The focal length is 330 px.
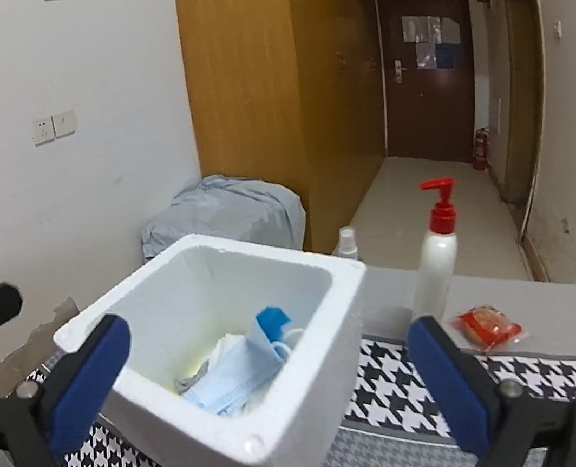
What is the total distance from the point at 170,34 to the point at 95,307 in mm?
1517

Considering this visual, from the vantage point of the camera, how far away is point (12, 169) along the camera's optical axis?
2.532 feet

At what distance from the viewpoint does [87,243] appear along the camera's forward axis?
1100mm

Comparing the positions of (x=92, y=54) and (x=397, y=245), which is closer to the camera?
(x=92, y=54)

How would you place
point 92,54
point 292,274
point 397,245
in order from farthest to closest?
point 397,245
point 92,54
point 292,274

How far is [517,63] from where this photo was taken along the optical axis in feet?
5.970

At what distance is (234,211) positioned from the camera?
136.1 cm

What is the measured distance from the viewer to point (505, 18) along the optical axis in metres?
1.770

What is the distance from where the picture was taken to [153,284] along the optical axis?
0.861 ft

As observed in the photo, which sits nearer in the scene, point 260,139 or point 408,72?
point 260,139

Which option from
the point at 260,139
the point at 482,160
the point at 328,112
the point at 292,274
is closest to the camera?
the point at 292,274

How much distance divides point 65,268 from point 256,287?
3.515ft

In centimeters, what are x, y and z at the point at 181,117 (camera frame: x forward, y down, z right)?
(147.4, -56.0, -51.3)

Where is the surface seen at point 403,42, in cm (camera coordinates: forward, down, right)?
(302.2, -206.1, 129.1)

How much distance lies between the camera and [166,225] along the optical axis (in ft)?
4.326

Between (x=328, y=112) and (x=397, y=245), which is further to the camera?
(x=397, y=245)

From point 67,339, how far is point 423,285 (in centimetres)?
32.0

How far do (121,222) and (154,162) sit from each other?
31.0 centimetres

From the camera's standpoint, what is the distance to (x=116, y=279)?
1250 millimetres

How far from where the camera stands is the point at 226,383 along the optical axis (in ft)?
0.876

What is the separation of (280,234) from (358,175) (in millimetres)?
1266

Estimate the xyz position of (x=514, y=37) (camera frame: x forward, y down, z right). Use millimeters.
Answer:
(1729, -1448, 1743)

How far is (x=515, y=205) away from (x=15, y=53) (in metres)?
3.200
